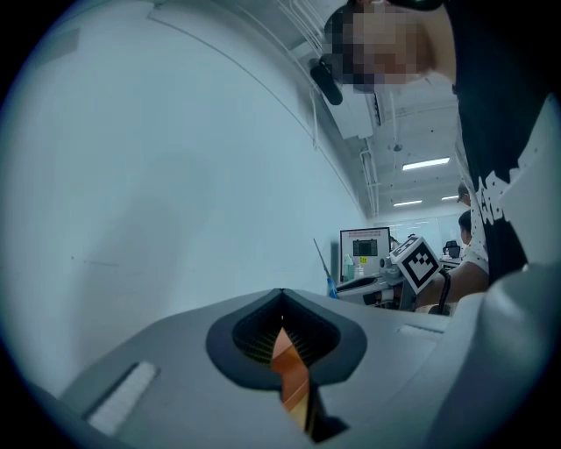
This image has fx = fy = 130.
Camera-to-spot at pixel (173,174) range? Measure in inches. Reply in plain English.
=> Approximately 12.4 inches.
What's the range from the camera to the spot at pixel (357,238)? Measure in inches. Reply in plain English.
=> Somewhere near 40.8 inches.
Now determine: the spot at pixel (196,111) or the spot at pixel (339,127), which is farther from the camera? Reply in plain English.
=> The spot at pixel (339,127), it's more distant.
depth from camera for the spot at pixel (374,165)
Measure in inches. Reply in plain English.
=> Roughly 92.7 inches from the viewpoint.
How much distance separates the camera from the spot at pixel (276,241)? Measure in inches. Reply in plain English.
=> I'd estimate 24.9 inches.
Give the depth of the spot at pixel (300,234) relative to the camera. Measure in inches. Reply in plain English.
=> Depth: 31.6 inches.
